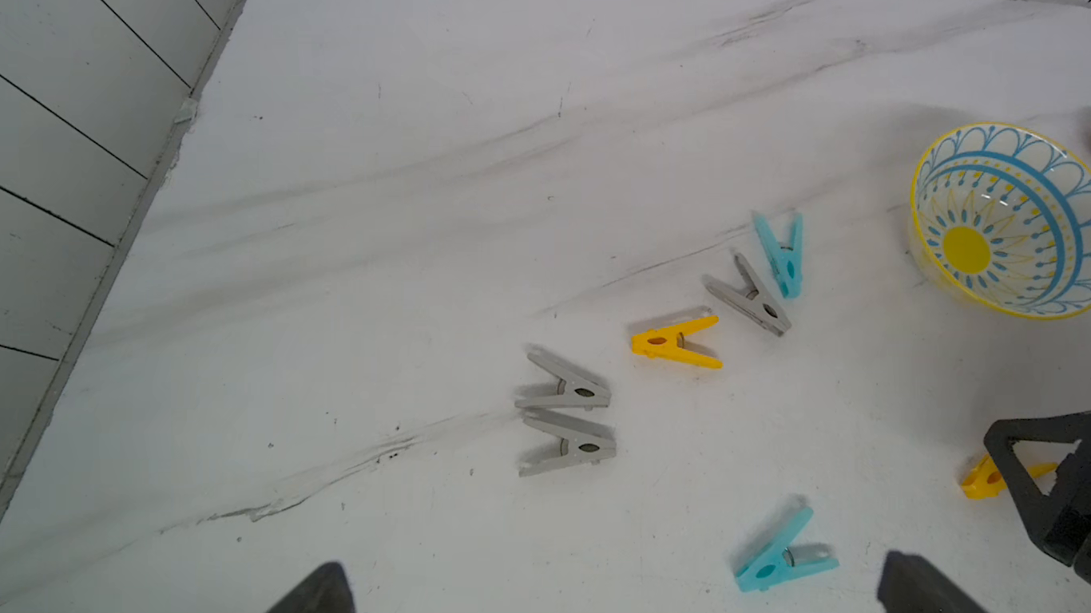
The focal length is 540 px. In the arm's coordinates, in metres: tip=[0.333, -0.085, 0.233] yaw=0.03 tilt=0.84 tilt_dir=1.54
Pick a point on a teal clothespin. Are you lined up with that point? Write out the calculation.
Teal clothespin: at (768, 567)
Spot straight below the gripper: (581, 524)
Gap right in the image ≈ 0.100 m
Gap up in the image ≈ -0.021 m
Image right, in the arm's axes = (cos(yaw), sin(yaw)) = (cos(0.03), sin(0.03)) = (1.000, 0.030)
Image up, in the arm's axes = (-sin(yaw), cos(yaw)) = (-0.030, 1.000)
Move = gap right * image right + gap up * image up = 0.100 * (1.000, 0.030) + (-0.021) * (-0.030, 1.000) = (0.101, -0.018) m
Goal = tip + move = (0.333, -0.085) + (0.101, -0.018) = (0.434, -0.103) m
Length of the move = sqrt(0.101^2 + (-0.018)^2) = 0.103 m
Lined up (within 0.02 m)? 0.103 >= 0.02, so no
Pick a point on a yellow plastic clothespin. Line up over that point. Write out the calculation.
Yellow plastic clothespin: at (656, 342)
Spot straight below the gripper: (581, 524)
Gap right in the image ≈ 0.046 m
Gap up in the image ≈ 0.097 m
Image right, in the arm's axes = (cos(yaw), sin(yaw)) = (cos(0.03), sin(0.03)) = (1.000, 0.030)
Image up, in the arm's axes = (-sin(yaw), cos(yaw)) = (-0.030, 1.000)
Move = gap right * image right + gap up * image up = 0.046 * (1.000, 0.030) + 0.097 * (-0.030, 1.000) = (0.043, 0.098) m
Goal = tip + move = (0.333, -0.085) + (0.043, 0.098) = (0.376, 0.013) m
Length of the move = sqrt(0.043^2 + 0.098^2) = 0.107 m
Already lined up (within 0.02 m)? 0.107 >= 0.02, so no
